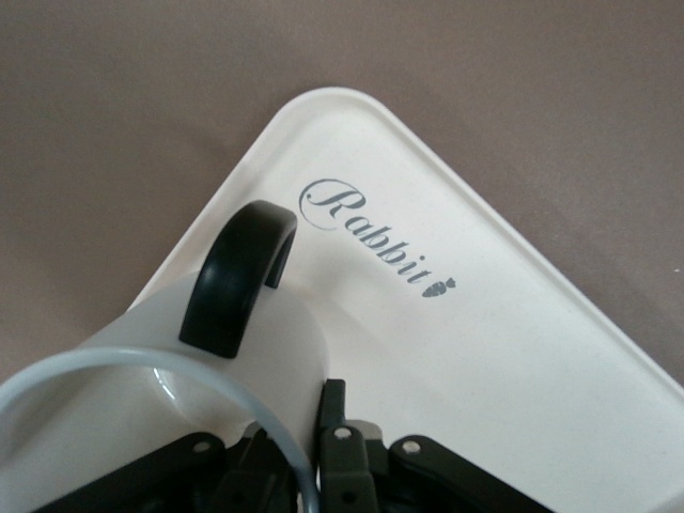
Moving sideways at a steady speed, the tray near (464, 344) would exit the picture quickest by heading which way, left or right?

Right.

Which half of the picture (left or right) would you mask so that the part of the tray near (464, 344) stays visible?

Left.

